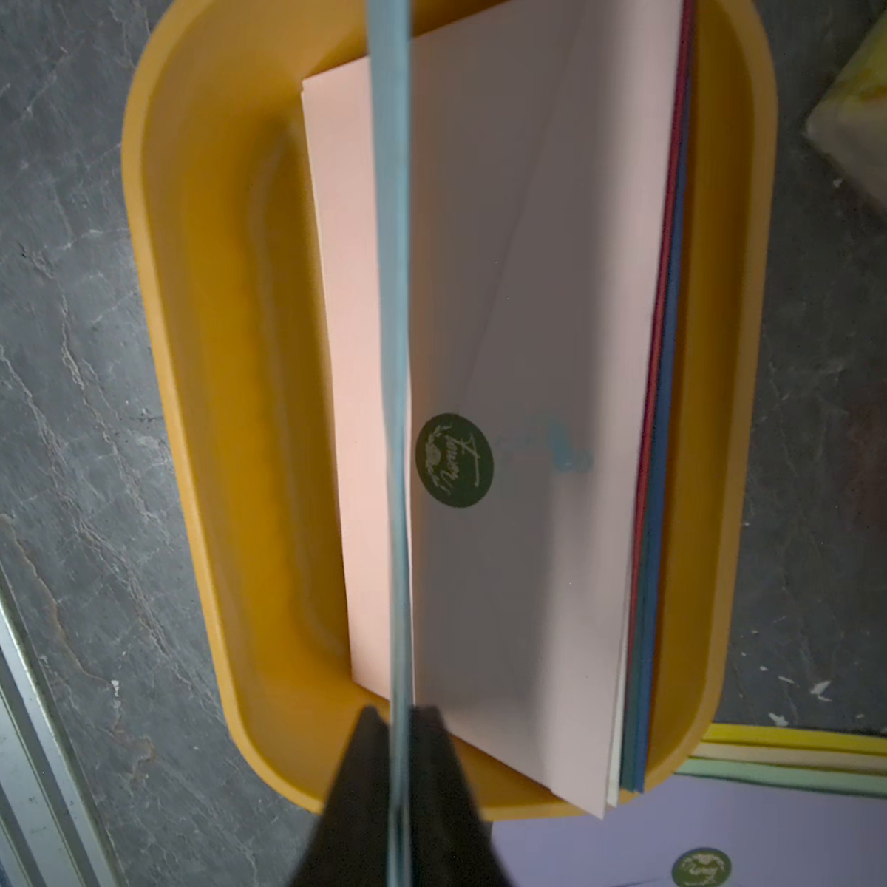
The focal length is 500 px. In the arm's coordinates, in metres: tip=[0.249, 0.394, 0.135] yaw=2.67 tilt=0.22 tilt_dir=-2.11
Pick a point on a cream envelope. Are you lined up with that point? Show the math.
Cream envelope: pixel (542, 100)
Where the gripper would land: (408, 537)
Offset right in the picture ≈ 0.033 m
Offset up in the picture ≈ 0.119 m
Picture right, in the arm's axes = (cos(yaw), sin(yaw)) = (cos(2.67), sin(2.67)) = (-0.891, 0.454)
Picture up, in the arm's axes = (-sin(yaw), cos(yaw)) = (-0.454, -0.891)
Move = offset right × picture right + offset up × picture up = 0.033 × (-0.891, 0.454) + 0.119 × (-0.454, -0.891) = (-0.083, -0.091) m
Goal = tip + move = (0.249, 0.394) + (-0.083, -0.091) = (0.166, 0.303) m
Length of the move = √((-0.083)² + (-0.091)²) = 0.123 m
Lined up (within 0.02 m)? 0.123 ≥ 0.02, so no
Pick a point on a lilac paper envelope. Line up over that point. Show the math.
Lilac paper envelope: pixel (788, 839)
Where the gripper would land: (408, 537)
Offset right in the picture ≈ 0.198 m
Offset up in the picture ≈ -0.173 m
Picture right, in the arm's axes = (cos(yaw), sin(yaw)) = (cos(2.67), sin(2.67)) = (-0.891, 0.454)
Picture up, in the arm's axes = (-sin(yaw), cos(yaw)) = (-0.454, -0.891)
Move = offset right × picture right + offset up × picture up = 0.198 × (-0.891, 0.454) + (-0.173) × (-0.454, -0.891) = (-0.098, 0.244) m
Goal = tip + move = (0.249, 0.394) + (-0.098, 0.244) = (0.151, 0.638) m
Length of the move = √((-0.098)² + 0.244²) = 0.263 m
Lined up to begin with (within 0.02 m)? 0.263 ≥ 0.02, so no
